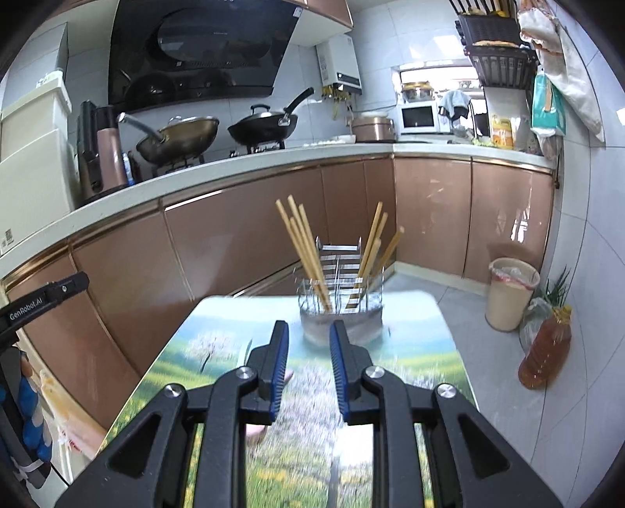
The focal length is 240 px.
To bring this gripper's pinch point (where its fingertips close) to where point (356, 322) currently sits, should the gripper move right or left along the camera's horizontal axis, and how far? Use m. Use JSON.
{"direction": "right", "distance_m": 0.076}

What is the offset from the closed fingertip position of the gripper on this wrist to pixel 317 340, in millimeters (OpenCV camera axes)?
(13, 101, 283)

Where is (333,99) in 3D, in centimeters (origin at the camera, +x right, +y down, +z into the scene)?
(18.2, -123.9, 149.5)

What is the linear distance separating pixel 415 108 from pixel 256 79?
1126 mm

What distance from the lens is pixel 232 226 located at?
64.4 cm

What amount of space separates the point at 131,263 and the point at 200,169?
0.291 m

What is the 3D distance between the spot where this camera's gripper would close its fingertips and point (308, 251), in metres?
0.291

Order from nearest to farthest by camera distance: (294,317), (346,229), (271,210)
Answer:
(294,317) → (271,210) → (346,229)

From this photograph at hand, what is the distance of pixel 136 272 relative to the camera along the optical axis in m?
0.477

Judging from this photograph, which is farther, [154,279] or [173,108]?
[173,108]

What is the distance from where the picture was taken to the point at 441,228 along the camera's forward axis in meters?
1.151

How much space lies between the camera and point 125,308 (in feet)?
1.529

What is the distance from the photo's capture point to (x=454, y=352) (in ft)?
1.131

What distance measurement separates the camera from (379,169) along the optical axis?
1113mm

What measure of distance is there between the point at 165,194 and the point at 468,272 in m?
1.398

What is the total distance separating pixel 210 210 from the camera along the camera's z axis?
23.08 inches

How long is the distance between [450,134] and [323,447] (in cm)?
178.6

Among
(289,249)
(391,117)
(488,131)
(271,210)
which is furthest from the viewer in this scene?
(391,117)

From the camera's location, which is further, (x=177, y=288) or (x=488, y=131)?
(x=488, y=131)

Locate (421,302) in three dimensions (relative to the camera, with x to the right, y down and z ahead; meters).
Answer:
(0.250, 0.086, 0.489)

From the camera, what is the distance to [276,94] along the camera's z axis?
1.194 m

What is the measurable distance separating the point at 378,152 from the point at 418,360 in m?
1.016

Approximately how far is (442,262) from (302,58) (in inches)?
64.31

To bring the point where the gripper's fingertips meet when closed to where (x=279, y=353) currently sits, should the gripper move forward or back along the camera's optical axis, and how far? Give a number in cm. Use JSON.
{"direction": "back", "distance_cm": 3.5}

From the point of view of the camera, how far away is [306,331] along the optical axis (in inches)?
16.63

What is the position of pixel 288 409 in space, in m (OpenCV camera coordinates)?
(-0.031, 0.217, 0.309)

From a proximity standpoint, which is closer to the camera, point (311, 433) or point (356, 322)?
point (311, 433)
